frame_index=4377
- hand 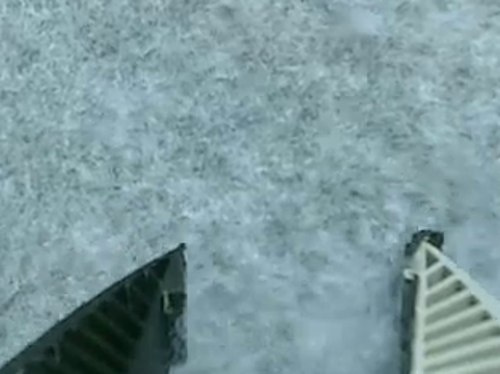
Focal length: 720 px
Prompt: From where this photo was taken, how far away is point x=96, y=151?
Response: 144 mm

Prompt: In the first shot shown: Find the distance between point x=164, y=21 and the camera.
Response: 141 mm

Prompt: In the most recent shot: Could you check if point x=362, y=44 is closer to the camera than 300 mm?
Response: yes

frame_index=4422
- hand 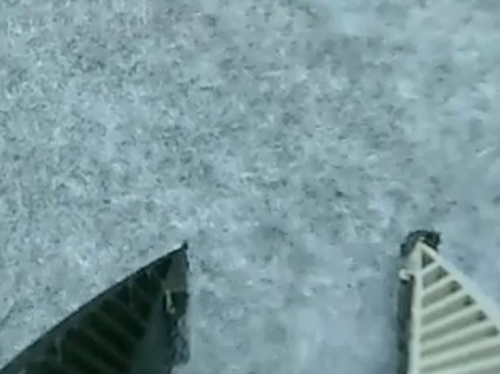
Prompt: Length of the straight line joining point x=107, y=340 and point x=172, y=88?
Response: 53 mm

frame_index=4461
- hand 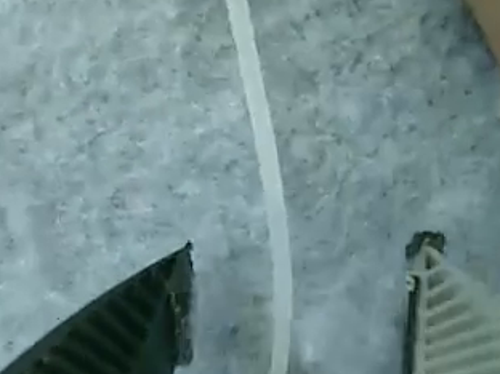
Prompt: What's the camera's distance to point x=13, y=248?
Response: 136 mm

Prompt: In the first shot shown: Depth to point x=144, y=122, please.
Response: 141 mm

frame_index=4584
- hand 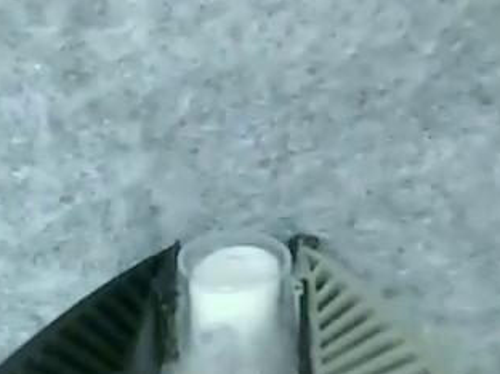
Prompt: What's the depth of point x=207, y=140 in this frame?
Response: 114 mm

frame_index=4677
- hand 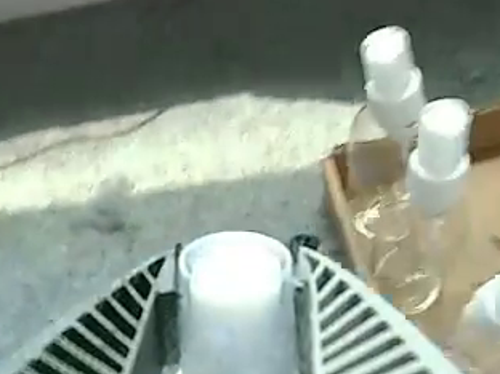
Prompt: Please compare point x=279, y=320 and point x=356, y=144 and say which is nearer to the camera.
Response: point x=279, y=320

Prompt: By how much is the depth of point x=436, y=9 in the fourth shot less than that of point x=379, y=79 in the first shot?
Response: 24 mm

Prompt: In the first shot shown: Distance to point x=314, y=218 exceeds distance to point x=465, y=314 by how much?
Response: 24 mm

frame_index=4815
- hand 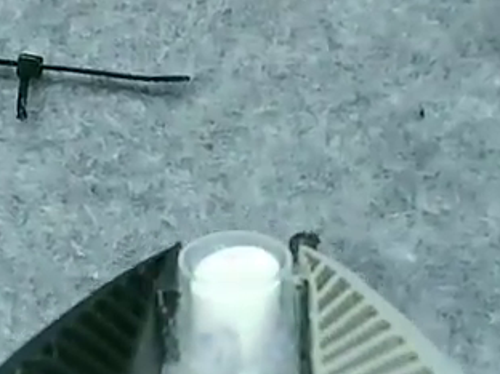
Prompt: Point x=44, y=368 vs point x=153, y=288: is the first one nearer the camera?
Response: yes

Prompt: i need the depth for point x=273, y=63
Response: 149 mm

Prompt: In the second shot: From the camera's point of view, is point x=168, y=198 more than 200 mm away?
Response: no

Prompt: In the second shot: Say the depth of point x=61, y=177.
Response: 147 mm

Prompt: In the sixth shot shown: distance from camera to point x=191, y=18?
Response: 149 mm

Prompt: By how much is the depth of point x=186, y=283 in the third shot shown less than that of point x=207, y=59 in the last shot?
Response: 22 mm

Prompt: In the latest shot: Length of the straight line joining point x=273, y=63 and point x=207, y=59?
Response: 14 mm

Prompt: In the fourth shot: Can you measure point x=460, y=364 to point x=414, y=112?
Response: 51 mm

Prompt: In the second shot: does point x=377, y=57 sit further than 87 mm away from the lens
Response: yes

